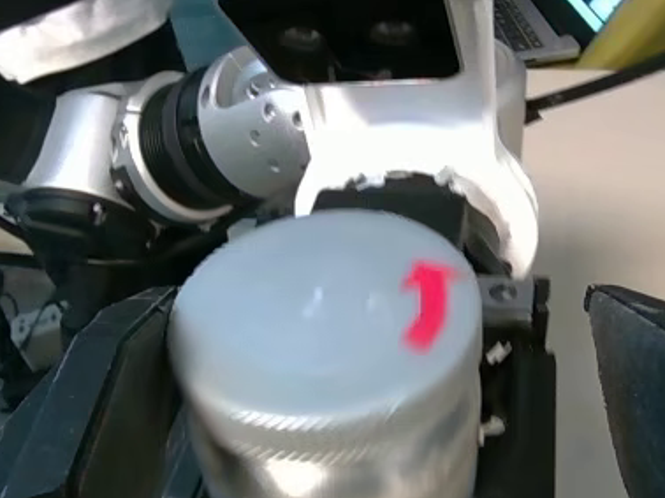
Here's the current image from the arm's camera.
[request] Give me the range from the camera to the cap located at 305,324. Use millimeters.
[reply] Approximately 112 mm.
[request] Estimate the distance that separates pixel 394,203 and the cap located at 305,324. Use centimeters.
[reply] 7.7 cm or so.
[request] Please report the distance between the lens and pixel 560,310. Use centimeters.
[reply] The camera is 39.4 cm from pixel 560,310.
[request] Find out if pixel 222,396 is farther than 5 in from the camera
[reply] No
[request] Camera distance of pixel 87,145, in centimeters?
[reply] Its depth is about 31.5 cm.
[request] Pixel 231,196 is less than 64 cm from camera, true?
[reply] Yes
